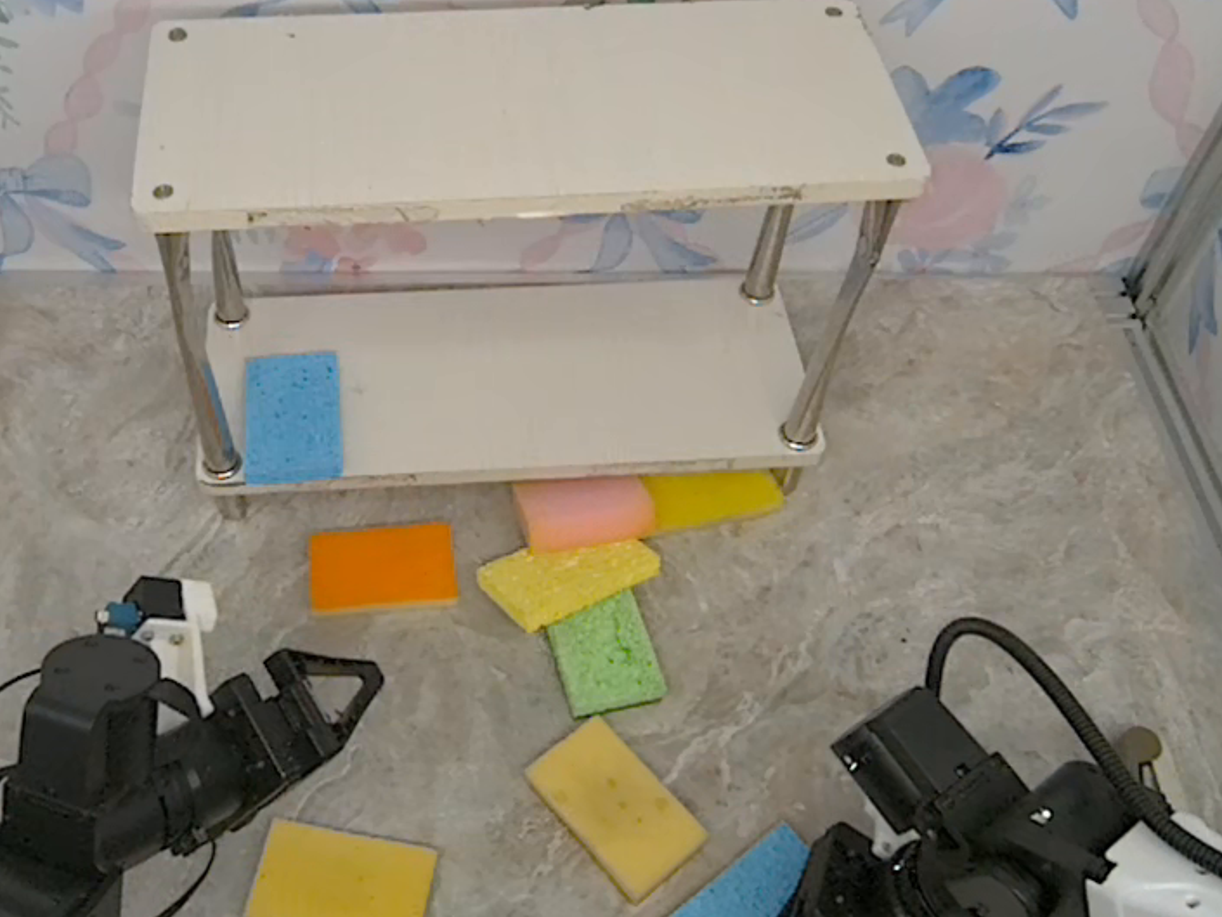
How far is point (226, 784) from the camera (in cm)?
69.8
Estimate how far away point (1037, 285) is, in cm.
123.3
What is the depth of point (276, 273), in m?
1.257
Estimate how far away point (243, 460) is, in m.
1.008
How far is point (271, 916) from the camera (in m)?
0.853
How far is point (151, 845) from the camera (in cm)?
66.5
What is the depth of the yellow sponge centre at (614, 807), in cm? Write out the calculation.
Endpoints: (549, 743), (678, 871)
Actual size: about 12.1 cm
Apparent size = sqrt((678 - 549)^2 + (871 - 743)^2) = 182 px
Focal length: about 1290 px
Distance = focal length * actual size / apparent size = 1290 * 12.1 / 182 = 85.8 cm
